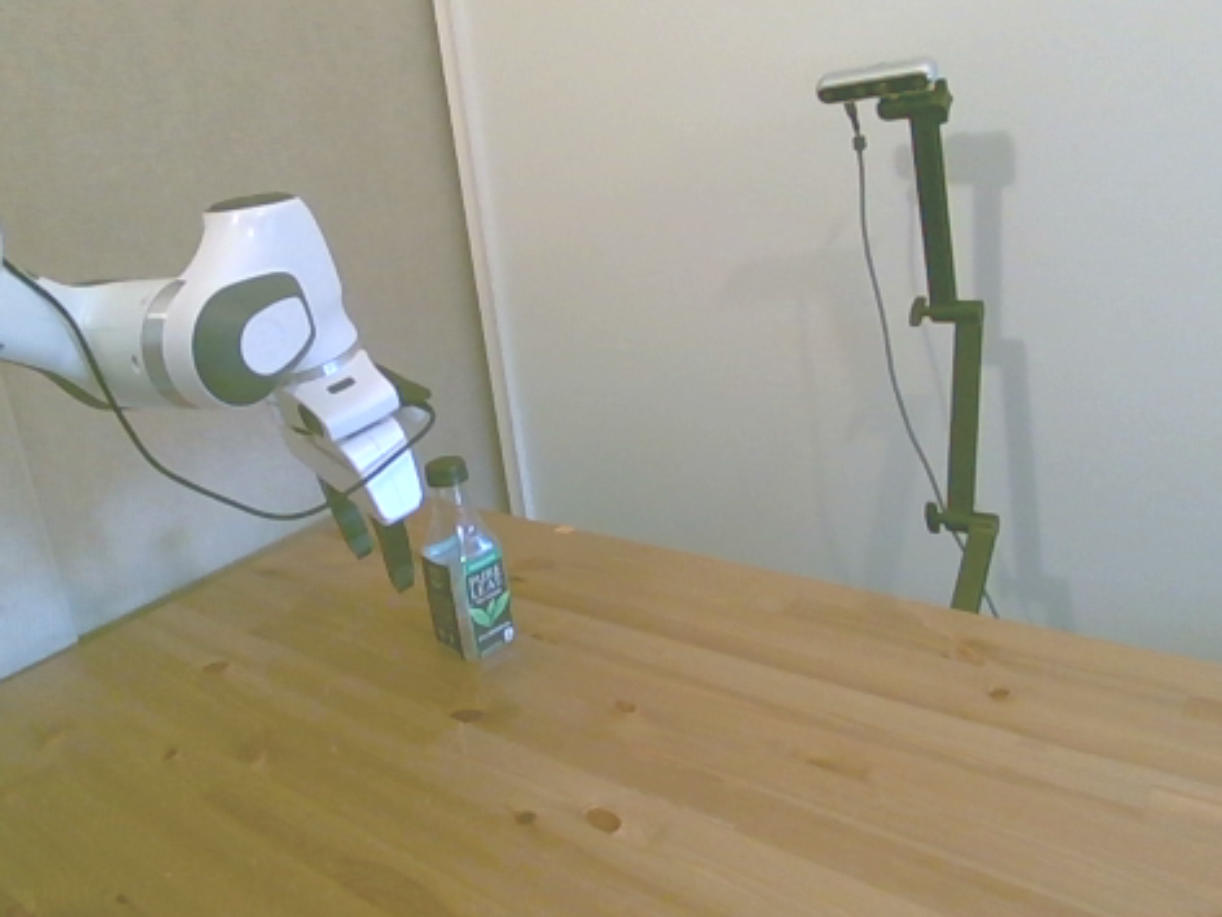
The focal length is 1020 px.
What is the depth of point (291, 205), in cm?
75.8
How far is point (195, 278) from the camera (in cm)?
71.0
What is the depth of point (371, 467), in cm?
77.1
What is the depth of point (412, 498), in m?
0.793
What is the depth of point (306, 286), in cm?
76.3
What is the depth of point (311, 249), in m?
0.767
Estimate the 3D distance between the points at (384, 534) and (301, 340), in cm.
19.2
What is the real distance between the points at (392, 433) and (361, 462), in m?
0.033
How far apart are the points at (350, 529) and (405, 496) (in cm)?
16.3
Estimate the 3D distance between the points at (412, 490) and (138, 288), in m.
0.250
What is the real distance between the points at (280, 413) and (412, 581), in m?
0.187
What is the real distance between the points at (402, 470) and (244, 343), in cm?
16.2
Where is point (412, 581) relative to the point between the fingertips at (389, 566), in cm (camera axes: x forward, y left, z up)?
-4.0, -2.6, -0.6
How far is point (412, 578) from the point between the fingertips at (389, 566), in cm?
4.9
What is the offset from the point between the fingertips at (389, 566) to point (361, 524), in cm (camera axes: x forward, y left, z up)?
2.0, 2.9, 3.4
